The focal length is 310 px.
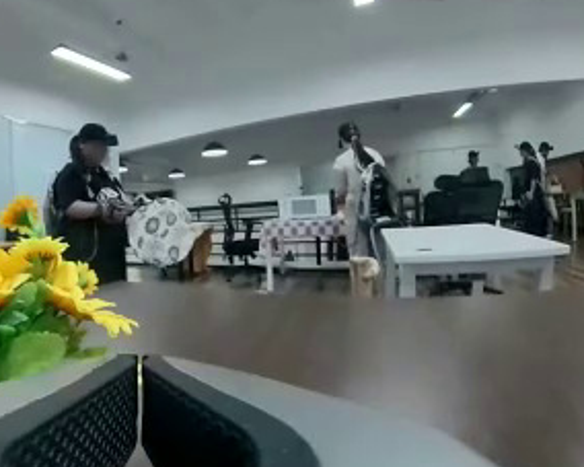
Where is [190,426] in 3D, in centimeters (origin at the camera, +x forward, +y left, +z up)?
(8.3, 2.5, -5.8)

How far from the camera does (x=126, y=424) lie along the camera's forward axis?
89 mm

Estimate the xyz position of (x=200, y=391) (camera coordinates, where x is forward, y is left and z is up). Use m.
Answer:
(0.086, 0.023, -0.047)

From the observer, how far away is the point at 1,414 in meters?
0.05

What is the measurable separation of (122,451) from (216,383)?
4.2cm

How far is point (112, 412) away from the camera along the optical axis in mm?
81

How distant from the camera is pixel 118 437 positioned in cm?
8.3

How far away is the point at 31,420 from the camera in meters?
0.05

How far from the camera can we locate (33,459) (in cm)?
4.6

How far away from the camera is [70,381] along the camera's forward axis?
0.249 feet

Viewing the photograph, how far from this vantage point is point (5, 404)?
0.05 metres

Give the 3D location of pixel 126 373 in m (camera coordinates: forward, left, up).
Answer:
(0.090, 0.051, -0.049)

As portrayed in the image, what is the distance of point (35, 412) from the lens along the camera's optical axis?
0.05 m
